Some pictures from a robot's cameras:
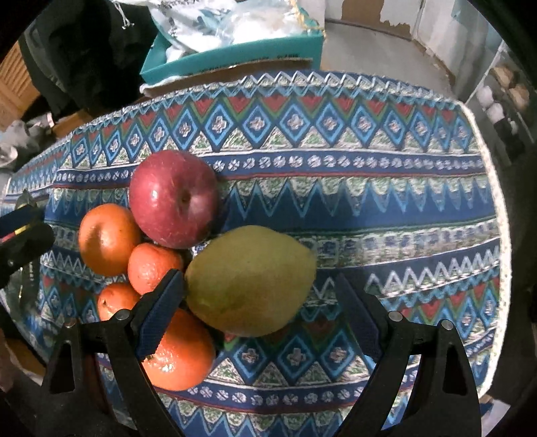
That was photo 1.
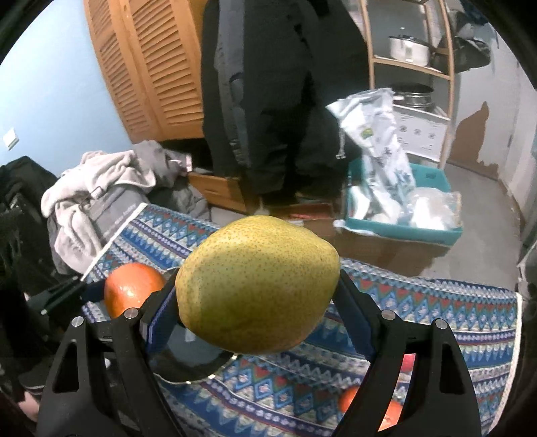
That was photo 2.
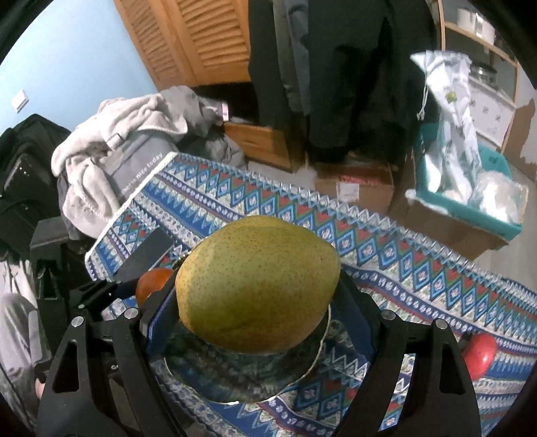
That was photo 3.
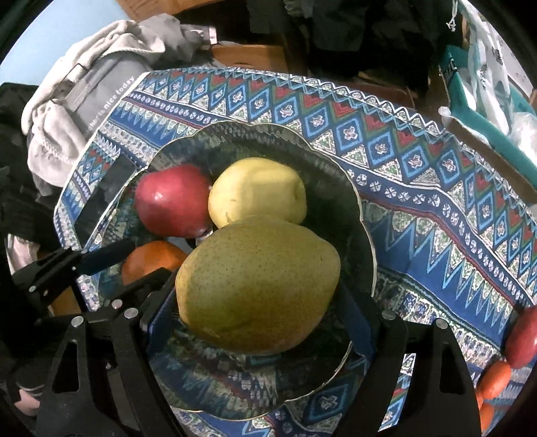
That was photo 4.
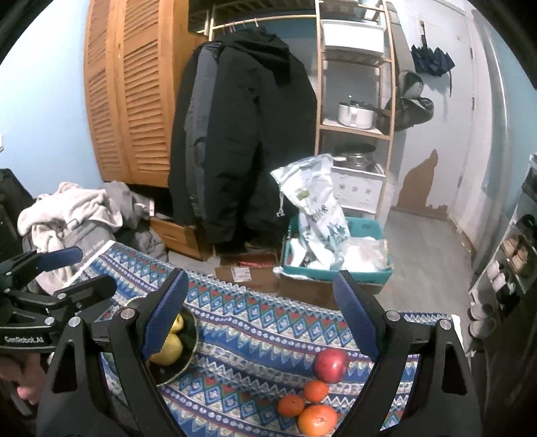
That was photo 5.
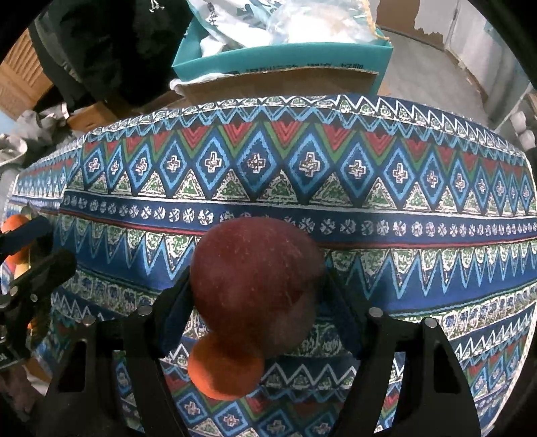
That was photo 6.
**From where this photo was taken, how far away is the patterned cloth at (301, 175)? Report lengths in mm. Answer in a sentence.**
It's roughly 136 mm from the lens.

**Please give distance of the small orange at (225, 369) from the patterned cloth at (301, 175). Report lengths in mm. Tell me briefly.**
Close to 128 mm.

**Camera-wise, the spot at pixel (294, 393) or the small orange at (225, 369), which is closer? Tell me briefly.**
The small orange at (225, 369), I think.

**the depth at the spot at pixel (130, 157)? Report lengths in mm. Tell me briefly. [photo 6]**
Looks like 162 mm.

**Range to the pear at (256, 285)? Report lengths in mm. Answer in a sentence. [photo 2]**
I'd estimate 81 mm.

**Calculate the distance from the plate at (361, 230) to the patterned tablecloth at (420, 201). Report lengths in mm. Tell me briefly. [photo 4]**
Somewhere around 70 mm.

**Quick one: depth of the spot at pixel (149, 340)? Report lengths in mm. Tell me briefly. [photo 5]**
Around 61 mm.

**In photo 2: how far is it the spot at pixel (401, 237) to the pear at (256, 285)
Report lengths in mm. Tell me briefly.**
About 494 mm, straight-line.

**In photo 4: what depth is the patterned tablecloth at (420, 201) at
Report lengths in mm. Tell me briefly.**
Roughly 125 mm.

